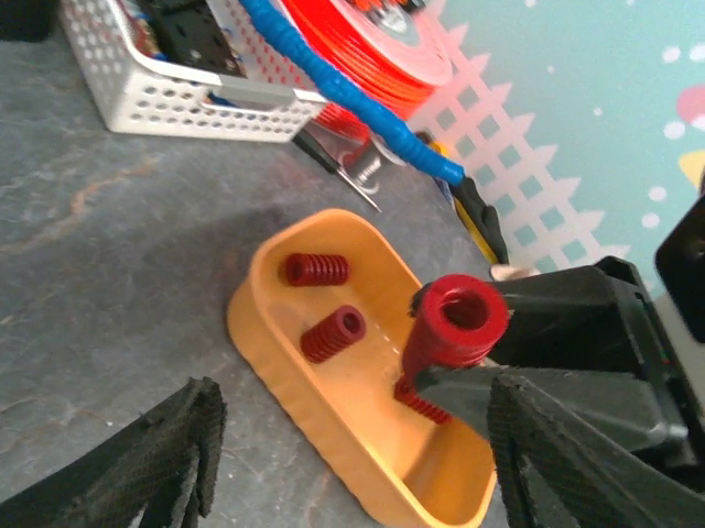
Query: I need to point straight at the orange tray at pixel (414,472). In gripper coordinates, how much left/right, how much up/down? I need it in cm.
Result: Right: 4.4 cm / down: 24.1 cm
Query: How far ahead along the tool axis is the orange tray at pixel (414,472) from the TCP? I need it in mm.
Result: Approximately 181 mm
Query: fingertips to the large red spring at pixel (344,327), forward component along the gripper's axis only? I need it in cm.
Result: Approximately 19.9 cm
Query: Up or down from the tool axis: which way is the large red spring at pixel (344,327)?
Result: Down
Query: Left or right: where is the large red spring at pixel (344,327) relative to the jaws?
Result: Left
